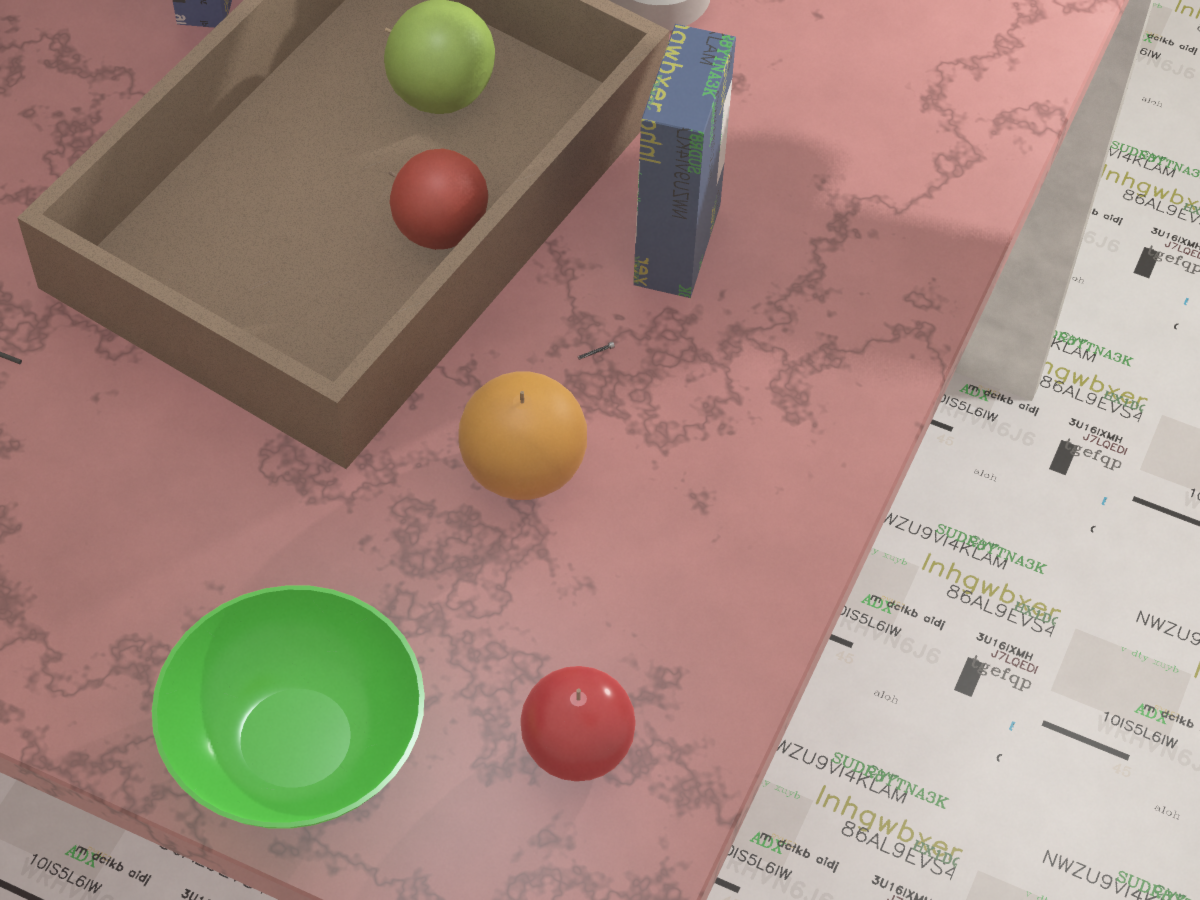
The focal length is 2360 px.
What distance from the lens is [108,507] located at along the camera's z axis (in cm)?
150.0

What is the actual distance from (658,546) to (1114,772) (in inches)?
30.87

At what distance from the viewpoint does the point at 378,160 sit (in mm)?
1659

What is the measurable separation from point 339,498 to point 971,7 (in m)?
0.62

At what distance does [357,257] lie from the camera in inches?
63.41

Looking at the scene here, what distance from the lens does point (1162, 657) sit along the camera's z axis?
2.18 meters

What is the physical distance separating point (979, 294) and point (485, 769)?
1.591 ft

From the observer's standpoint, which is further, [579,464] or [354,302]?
[354,302]

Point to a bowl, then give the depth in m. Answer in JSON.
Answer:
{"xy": [288, 706], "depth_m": 1.419}

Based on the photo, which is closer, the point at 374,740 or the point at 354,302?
the point at 374,740

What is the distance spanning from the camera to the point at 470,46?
1.63 m

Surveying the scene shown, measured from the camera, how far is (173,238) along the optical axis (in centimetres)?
161.7

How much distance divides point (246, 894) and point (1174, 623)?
34.78 inches

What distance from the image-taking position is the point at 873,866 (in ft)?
6.75

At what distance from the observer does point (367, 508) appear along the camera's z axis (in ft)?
4.93

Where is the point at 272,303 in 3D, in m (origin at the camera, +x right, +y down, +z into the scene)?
(-0.220, -0.099, 1.588)

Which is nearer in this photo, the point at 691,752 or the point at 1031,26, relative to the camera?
the point at 691,752

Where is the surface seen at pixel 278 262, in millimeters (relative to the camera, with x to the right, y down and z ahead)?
(-219, -128, 1607)
